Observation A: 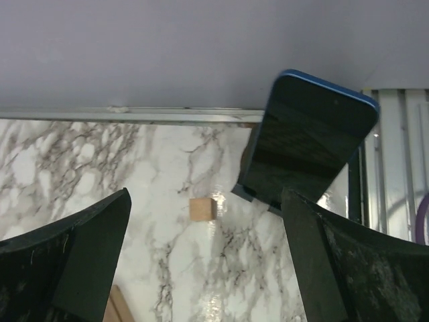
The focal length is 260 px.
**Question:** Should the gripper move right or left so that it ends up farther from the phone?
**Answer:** left

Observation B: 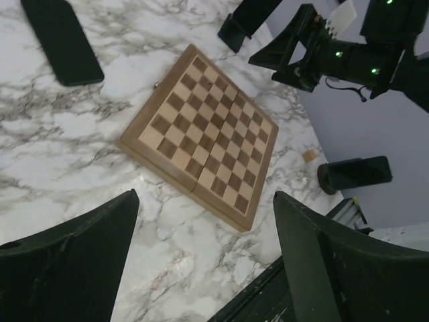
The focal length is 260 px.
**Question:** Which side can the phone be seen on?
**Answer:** left

